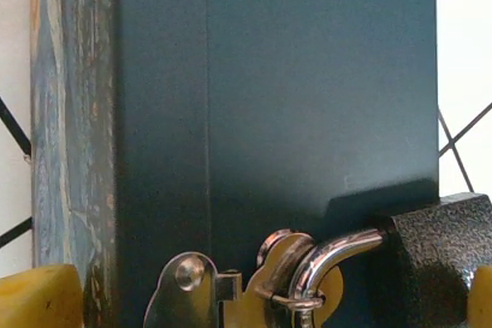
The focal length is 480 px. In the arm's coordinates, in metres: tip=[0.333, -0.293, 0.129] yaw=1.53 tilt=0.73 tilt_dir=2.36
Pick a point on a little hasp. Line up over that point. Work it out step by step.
Little hasp: at (200, 323)
Spot straight below the gripper: (275, 290)
Error right in the picture ≈ -0.018 m
Error up in the picture ≈ -0.001 m
Picture right, in the arm's axes = (cos(yaw), sin(yaw)) = (cos(1.53), sin(1.53)) = (0.041, 0.999)
Picture up, in the arm's axes = (-sin(yaw), cos(yaw)) = (-0.999, 0.041)
Move = error right × picture right + error up × picture up = -0.018 × (0.041, 0.999) + (-0.001) × (-0.999, 0.041) = (0.000, -0.018) m
New position = tip + move = (0.333, -0.293) + (0.000, -0.018) = (0.333, -0.311) m
Length of the move = √(0.000² + (-0.018)²) = 0.018 m
Lined up to begin with (within 0.02 m)? 0.018 < 0.02, so yes
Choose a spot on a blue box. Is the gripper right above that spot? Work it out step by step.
Blue box: at (283, 42)
Spot straight below the gripper: (275, 290)
Error right in the picture ≈ -0.003 m
Error up in the picture ≈ 0.048 m
Picture right, in the arm's axes = (cos(yaw), sin(yaw)) = (cos(1.53), sin(1.53)) = (0.041, 0.999)
Picture up, in the arm's axes = (-sin(yaw), cos(yaw)) = (-0.999, 0.041)
Move = error right × picture right + error up × picture up = -0.003 × (0.041, 0.999) + 0.048 × (-0.999, 0.041) = (-0.048, -0.001) m
New position = tip + move = (0.333, -0.293) + (-0.048, -0.001) = (0.285, -0.294) m
Length of the move = √((-0.048)² + (-0.001)²) = 0.048 m
Lined up (within 0.02 m)? 0.048 ≥ 0.02, so no
